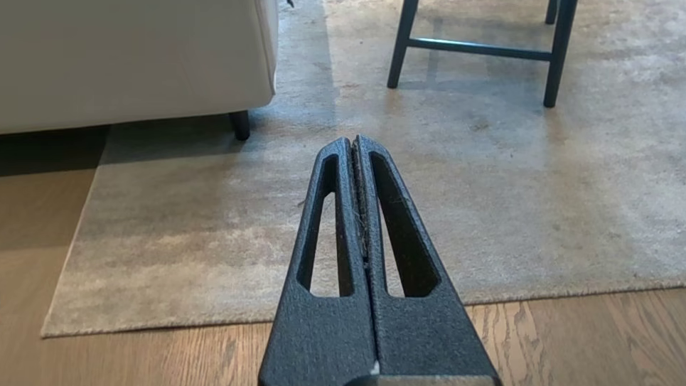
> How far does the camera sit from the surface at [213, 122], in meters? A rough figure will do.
That's 1.09 m.
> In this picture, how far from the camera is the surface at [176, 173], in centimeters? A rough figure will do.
It's 100 cm away.
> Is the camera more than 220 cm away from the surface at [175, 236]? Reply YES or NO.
NO
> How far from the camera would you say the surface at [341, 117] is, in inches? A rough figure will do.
Roughly 43 in.
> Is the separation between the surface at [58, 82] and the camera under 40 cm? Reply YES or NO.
NO
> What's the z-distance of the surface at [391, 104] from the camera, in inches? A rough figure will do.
The camera is 44 in from the surface at [391, 104].
